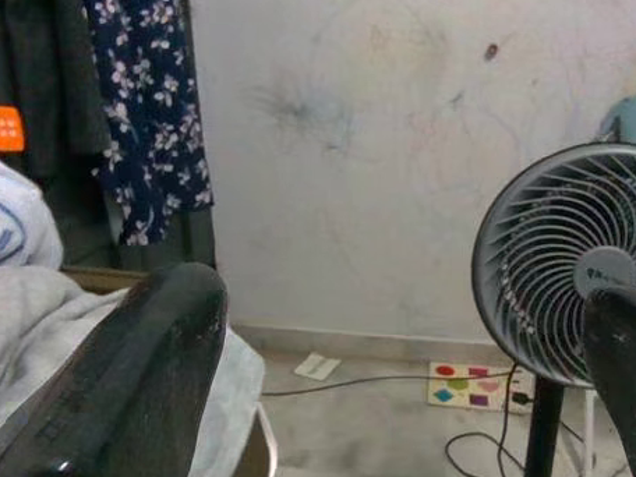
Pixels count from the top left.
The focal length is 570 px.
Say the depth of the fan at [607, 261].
~21.2 inches
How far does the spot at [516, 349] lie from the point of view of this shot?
~22.8 inches
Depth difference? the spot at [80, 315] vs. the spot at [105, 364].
~12.0 inches
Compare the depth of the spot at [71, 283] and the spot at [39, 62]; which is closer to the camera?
the spot at [71, 283]
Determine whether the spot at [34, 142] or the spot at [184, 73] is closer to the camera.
the spot at [34, 142]
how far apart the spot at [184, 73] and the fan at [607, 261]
~37.1 inches
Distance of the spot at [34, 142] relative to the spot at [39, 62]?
~4.7 inches
